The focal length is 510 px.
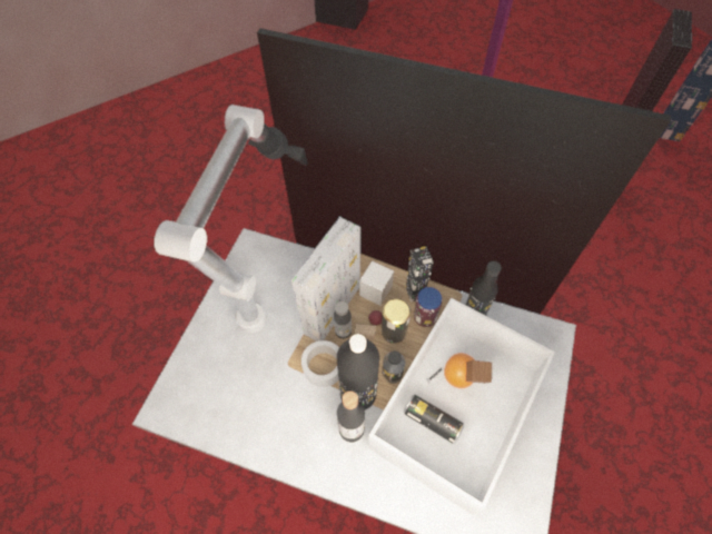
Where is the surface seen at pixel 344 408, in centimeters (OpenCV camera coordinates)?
(-2.3, 28.2, 101.6)

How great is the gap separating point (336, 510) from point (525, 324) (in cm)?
100.2

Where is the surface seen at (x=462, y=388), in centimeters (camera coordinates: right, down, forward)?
(25.6, 29.3, 123.3)

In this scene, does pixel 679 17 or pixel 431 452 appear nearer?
pixel 431 452

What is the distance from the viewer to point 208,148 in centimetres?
273.9

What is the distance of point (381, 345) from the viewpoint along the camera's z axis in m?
1.296

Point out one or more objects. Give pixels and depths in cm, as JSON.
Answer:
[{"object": "cube", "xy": [478, 372], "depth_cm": 112.9}, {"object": "jar", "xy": [427, 307], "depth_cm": 122.9}, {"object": "bottle", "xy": [343, 320], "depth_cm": 122.1}]

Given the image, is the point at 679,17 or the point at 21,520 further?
the point at 679,17

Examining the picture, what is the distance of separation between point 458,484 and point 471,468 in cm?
4.4

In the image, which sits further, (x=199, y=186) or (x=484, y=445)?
(x=484, y=445)

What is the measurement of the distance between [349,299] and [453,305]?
0.278 meters

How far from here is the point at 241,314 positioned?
1.265 metres

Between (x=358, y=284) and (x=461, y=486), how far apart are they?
21.47 inches

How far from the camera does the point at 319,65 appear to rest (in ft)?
4.200

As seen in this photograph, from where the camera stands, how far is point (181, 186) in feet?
8.535

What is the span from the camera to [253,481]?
73.43 inches

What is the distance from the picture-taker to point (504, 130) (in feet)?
4.121

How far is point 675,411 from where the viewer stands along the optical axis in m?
1.989
